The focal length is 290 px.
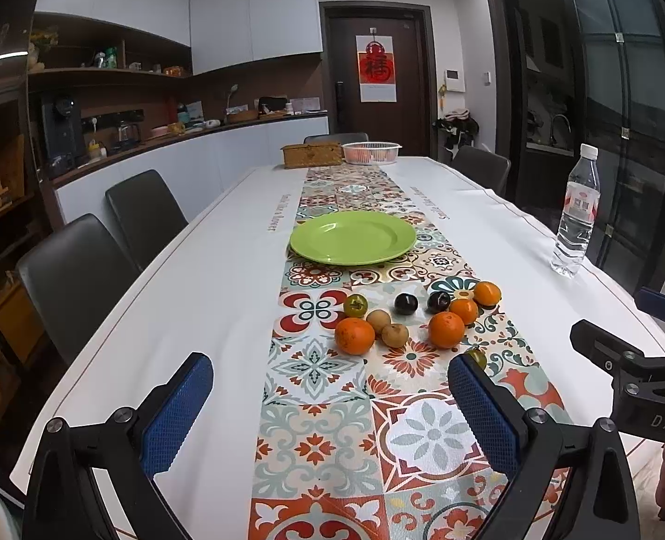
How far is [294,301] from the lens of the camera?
1.219 ft

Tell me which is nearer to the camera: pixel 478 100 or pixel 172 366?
pixel 172 366

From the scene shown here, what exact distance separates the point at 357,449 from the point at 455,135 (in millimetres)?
2365

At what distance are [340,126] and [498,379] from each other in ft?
8.354

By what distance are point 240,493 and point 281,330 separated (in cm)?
19.3

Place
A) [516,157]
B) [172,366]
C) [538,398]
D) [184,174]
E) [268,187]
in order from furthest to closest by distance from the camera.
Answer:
[516,157], [184,174], [268,187], [172,366], [538,398]

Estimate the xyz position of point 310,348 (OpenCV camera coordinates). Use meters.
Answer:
(-0.024, 0.084, 0.298)

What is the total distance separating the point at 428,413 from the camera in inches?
8.52

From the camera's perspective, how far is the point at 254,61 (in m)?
1.657

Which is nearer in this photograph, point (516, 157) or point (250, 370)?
point (250, 370)

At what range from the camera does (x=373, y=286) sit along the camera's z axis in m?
0.389

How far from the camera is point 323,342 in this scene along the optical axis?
305mm

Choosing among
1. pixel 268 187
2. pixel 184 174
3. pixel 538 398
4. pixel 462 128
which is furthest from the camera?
pixel 462 128

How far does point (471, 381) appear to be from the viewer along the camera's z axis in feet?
0.289

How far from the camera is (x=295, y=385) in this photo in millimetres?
256

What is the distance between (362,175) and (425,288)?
69.1 centimetres

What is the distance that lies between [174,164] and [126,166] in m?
0.431

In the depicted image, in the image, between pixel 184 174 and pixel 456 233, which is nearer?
pixel 456 233

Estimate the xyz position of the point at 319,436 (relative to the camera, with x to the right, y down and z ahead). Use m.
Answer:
(-0.011, 0.137, 0.207)

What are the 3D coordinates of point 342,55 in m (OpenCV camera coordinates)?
(0.090, -1.897, 2.018)

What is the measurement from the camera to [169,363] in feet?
0.924

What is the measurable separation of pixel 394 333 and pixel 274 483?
0.593 ft

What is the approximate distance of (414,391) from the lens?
0.240 metres
